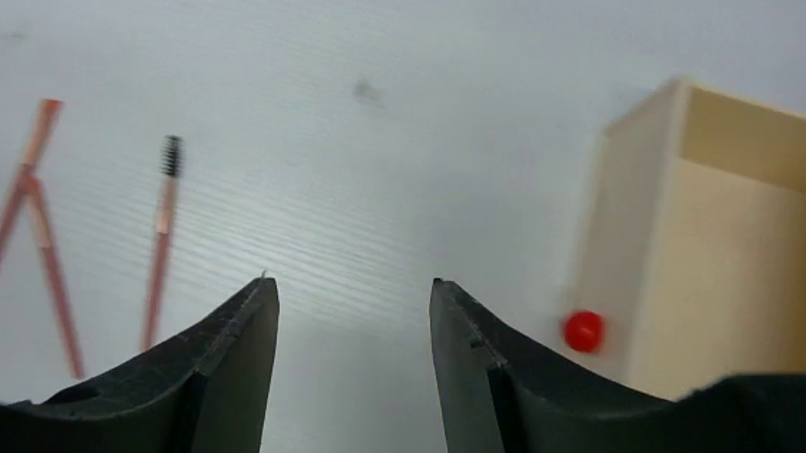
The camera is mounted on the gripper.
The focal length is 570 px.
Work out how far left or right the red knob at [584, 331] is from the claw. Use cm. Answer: To line the gripper up with the red knob at [584, 331], it needs to move 10.1 centimeters right.
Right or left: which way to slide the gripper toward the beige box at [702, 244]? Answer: Relative to the gripper, the beige box at [702, 244] is on the right.
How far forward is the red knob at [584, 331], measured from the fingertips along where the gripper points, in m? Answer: The fingertips would draw even with the red knob at [584, 331] after a forward move of 0.041 meters.
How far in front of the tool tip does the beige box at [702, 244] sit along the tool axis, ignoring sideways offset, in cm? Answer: Along the gripper's pointing direction, the beige box at [702, 244] lies ahead of the fingertips by 10.1 centimeters.
